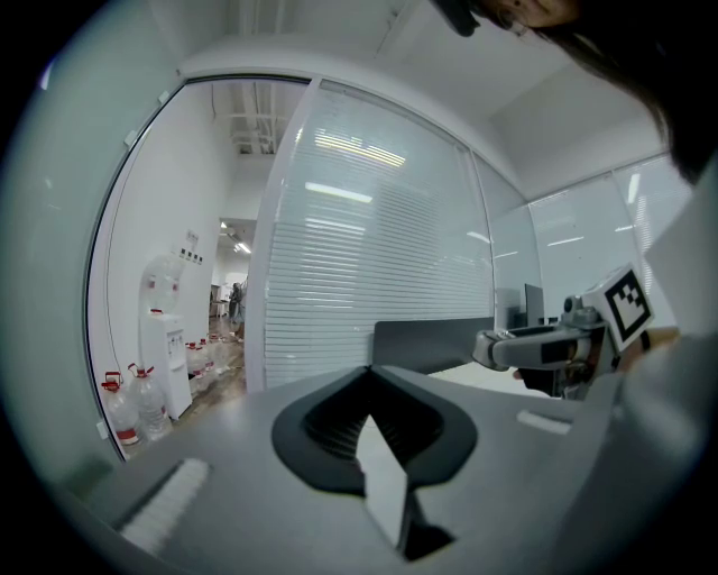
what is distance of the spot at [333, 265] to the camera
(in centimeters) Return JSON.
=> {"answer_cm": 59.0}
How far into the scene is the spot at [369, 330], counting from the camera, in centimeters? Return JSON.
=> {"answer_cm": 61.7}
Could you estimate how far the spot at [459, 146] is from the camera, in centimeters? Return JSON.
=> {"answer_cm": 103.0}
